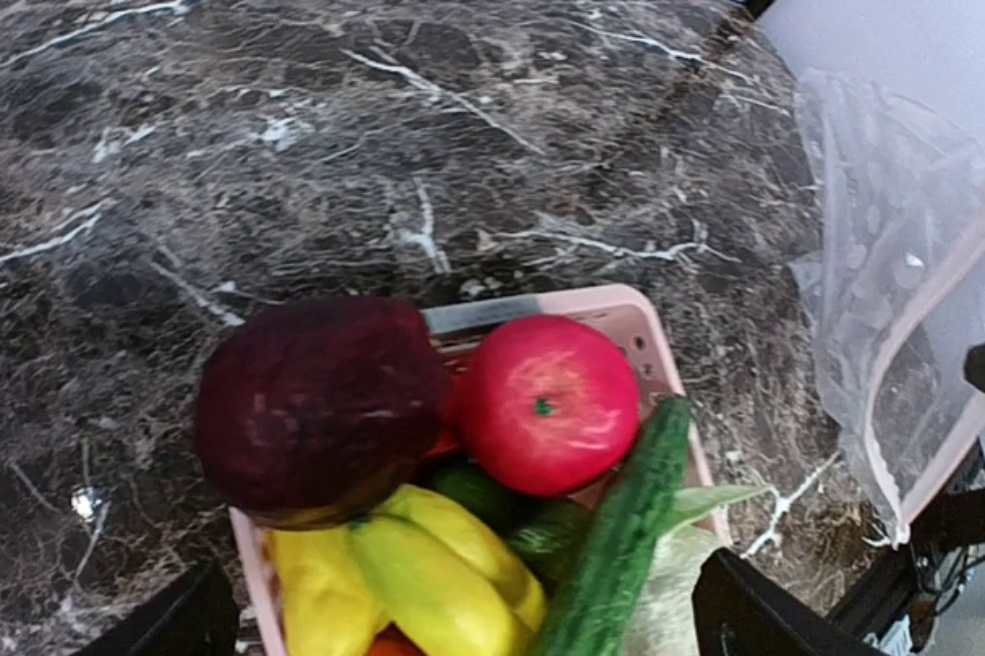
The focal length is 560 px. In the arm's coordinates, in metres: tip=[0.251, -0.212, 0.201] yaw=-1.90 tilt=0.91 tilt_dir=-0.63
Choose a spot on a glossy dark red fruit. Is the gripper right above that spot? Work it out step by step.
Glossy dark red fruit: pixel (318, 413)
Going straight down, the gripper lands at: (381, 573)
Error right in the image ~ -0.023 m
Error up in the image ~ 0.043 m
Image right, in the arm's axes = (cos(yaw), sin(yaw)) = (cos(-1.90), sin(-1.90)) = (-0.323, -0.946)
Image up, in the arm's axes = (-sin(yaw), cos(yaw)) = (0.946, -0.323)
Move = error right * image right + error up * image up = -0.023 * (-0.323, -0.946) + 0.043 * (0.946, -0.323) = (0.048, 0.008) m
Target = tip + move = (0.251, -0.212) + (0.048, 0.008) = (0.299, -0.204) m
Distance to move = sqrt(0.048**2 + 0.008**2) = 0.049 m
Lined up (within 0.02 m)? 0.049 >= 0.02, so no
